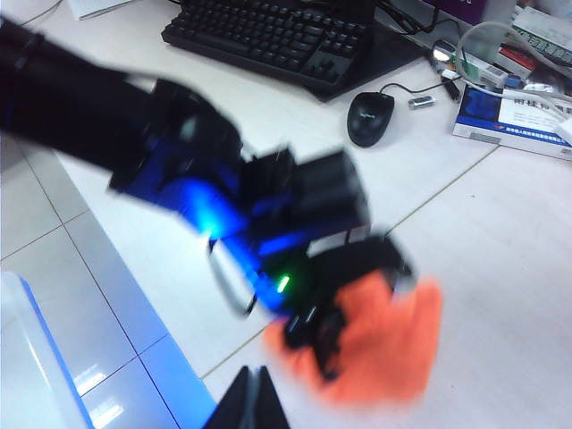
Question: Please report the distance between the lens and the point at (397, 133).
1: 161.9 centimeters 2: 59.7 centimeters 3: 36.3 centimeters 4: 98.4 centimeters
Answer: 2

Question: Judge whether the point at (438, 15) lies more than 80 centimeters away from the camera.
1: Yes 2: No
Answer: 2

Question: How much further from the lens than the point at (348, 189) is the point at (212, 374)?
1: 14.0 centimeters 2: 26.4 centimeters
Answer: 1

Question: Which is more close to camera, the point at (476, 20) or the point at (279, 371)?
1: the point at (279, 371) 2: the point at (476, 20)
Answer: 1

